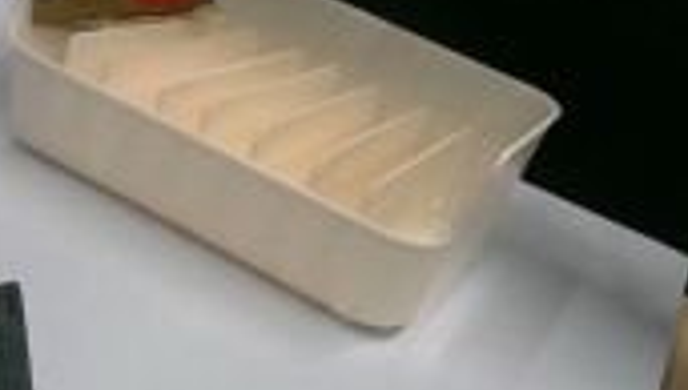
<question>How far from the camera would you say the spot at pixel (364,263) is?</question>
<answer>Close to 0.348m.</answer>
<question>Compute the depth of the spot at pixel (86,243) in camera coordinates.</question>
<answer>Around 0.364m.</answer>
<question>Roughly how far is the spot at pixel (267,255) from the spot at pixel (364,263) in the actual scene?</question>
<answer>It's about 0.046m.</answer>
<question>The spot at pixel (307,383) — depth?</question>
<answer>0.324m or so.</answer>
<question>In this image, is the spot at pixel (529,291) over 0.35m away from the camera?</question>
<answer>yep</answer>
